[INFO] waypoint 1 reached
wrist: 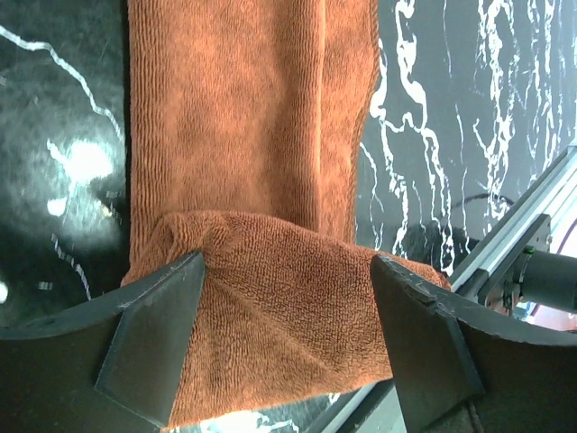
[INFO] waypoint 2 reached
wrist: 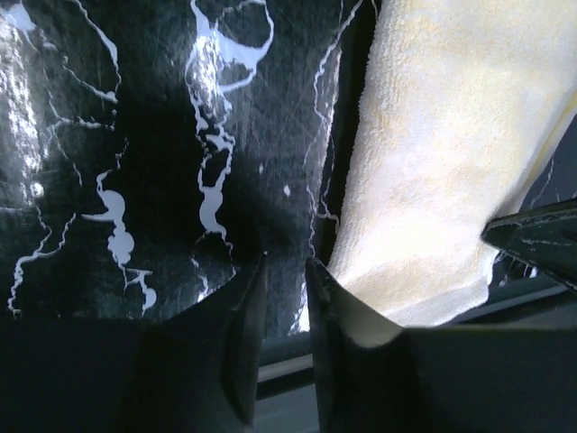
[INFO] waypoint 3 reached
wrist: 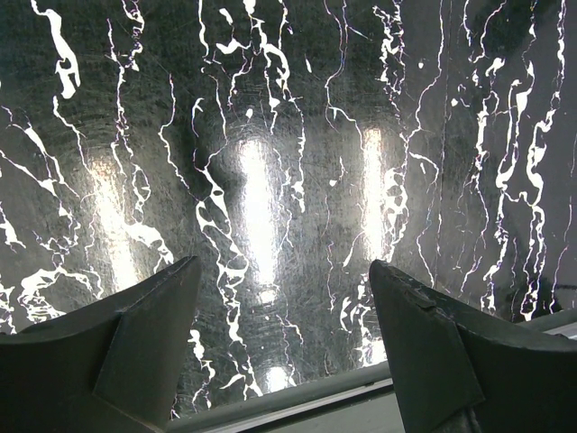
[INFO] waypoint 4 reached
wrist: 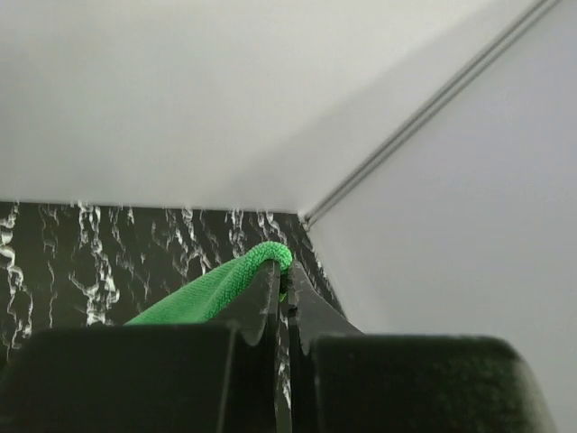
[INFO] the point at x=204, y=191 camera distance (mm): 829
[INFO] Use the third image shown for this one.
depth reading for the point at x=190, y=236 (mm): 278
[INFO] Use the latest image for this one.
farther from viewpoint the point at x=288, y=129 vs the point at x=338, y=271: point at x=338, y=271
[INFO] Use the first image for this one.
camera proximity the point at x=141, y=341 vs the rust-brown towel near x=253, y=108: point at x=141, y=341
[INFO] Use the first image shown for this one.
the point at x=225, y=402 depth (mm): 149
